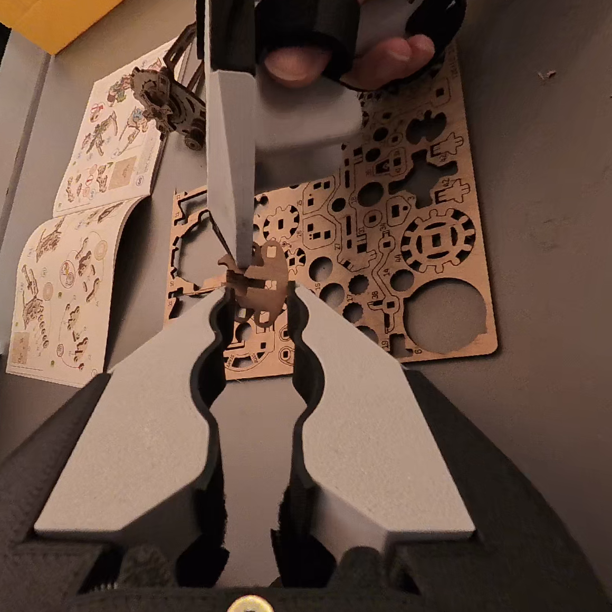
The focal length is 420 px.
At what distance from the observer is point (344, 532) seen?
6.8 cm

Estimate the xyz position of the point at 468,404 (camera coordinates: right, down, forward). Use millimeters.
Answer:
(60, 37, 165)

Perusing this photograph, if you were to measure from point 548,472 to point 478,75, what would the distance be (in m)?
0.173

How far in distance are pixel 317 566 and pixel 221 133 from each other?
0.547ft

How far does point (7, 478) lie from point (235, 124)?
12.3cm

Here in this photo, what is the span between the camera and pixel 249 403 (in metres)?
0.212

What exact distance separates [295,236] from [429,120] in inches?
3.29

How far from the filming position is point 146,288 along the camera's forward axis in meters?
0.283

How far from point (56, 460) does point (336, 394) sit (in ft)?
0.179

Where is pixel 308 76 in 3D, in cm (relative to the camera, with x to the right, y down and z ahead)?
(0.0, -8.3, 15.9)

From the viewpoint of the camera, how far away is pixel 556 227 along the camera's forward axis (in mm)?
172

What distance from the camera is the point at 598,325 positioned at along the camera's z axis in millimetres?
154

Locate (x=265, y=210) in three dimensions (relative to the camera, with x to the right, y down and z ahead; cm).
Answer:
(-2.4, -5.5, 24.5)

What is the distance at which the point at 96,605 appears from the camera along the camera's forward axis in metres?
0.048

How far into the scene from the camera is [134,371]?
9.1 cm

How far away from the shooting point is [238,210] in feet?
0.488

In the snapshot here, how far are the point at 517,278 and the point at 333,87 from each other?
0.101 metres

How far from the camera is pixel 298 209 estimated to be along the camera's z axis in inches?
9.17
